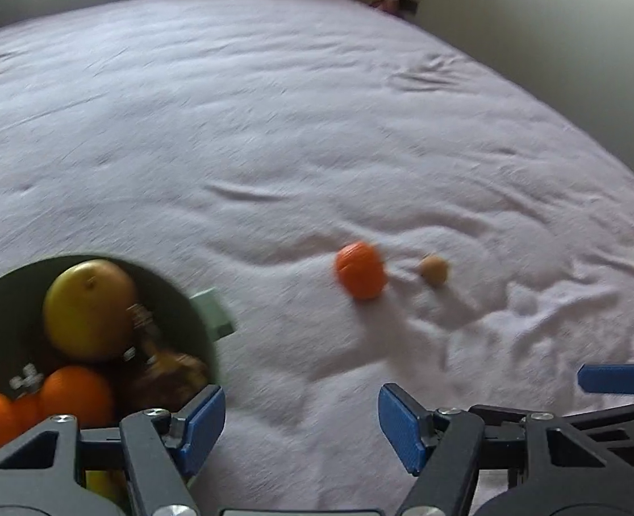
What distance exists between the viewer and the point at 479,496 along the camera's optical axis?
0.762 ft

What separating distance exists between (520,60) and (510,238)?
1.65m

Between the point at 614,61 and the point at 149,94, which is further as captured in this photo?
the point at 614,61

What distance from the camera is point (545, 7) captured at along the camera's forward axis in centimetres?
140.1

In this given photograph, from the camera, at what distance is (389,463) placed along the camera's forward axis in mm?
252

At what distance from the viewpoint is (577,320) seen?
36.6 centimetres

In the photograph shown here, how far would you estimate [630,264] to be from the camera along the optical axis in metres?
0.45

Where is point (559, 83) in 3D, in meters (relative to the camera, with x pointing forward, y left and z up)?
(1.480, -1.024, 0.754)

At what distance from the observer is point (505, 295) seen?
0.38m

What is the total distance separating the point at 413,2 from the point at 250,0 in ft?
4.58

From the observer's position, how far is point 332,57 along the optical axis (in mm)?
804

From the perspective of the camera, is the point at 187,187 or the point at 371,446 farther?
the point at 187,187

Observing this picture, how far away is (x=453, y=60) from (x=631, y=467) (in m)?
1.10

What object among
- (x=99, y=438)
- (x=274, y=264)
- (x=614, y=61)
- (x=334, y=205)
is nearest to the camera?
(x=99, y=438)

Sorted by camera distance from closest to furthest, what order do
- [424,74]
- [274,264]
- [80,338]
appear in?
[80,338] < [274,264] < [424,74]

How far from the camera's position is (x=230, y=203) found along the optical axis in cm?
41.6

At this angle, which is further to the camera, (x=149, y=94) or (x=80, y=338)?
(x=149, y=94)

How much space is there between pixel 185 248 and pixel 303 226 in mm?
111

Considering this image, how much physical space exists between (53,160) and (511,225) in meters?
0.56

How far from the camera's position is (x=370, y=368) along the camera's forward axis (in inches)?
11.95

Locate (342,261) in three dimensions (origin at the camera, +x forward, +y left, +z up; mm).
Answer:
(335, -20, -3)

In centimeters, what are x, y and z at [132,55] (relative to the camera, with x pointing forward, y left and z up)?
(74.0, 36.9, 42.2)

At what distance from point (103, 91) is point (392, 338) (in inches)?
23.81
